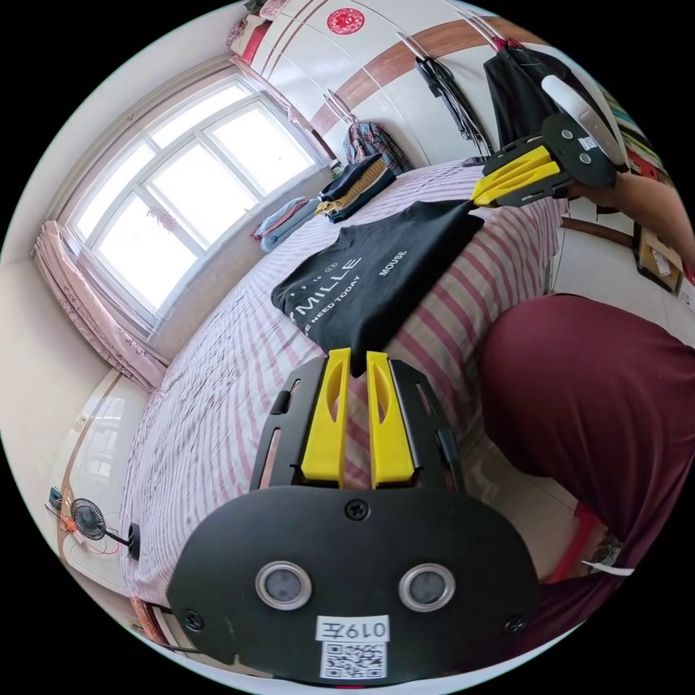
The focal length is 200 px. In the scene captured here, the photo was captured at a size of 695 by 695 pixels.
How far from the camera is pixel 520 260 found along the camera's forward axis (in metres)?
0.251

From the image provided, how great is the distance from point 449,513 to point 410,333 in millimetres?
194

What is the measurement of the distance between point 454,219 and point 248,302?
0.854 m

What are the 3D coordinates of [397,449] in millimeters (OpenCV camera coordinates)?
(17, 36, 69)

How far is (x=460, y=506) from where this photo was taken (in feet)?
0.143

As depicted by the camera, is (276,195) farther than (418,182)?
Yes

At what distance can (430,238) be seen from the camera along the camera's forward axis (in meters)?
0.240

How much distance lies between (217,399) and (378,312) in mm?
451

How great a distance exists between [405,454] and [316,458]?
3.2 centimetres

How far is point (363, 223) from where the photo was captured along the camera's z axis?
1.860 feet

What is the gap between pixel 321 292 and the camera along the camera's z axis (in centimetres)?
36.2

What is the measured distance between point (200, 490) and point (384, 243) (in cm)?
55.7

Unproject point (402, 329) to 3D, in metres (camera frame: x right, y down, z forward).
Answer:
(0.058, -0.024, 0.222)

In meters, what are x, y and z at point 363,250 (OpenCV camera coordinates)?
(0.026, -0.199, 0.373)

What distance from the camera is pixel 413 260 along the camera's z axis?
0.771 ft

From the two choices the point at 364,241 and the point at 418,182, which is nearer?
the point at 364,241

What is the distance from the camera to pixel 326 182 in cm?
188.9

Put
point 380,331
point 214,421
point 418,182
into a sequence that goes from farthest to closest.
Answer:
point 418,182 → point 214,421 → point 380,331

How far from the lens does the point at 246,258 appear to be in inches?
72.86

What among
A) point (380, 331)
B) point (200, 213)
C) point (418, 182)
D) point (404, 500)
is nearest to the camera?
point (404, 500)

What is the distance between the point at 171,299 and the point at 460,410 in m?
2.598

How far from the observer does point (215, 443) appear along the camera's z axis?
0.320 meters

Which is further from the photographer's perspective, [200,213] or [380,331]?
[200,213]
